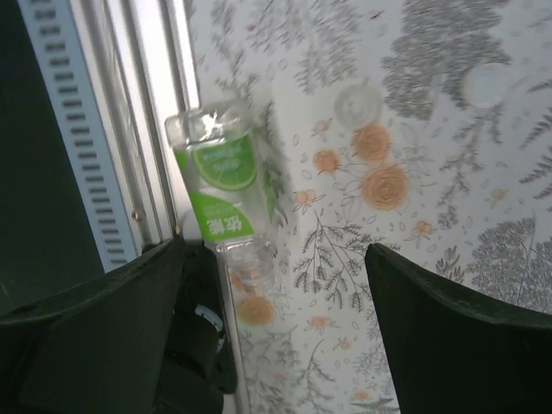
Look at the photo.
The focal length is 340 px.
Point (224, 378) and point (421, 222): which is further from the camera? point (224, 378)
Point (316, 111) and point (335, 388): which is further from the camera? point (335, 388)
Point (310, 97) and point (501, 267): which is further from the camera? point (501, 267)
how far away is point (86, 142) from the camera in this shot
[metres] 0.297 meters
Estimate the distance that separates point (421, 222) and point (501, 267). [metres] 0.090 meters
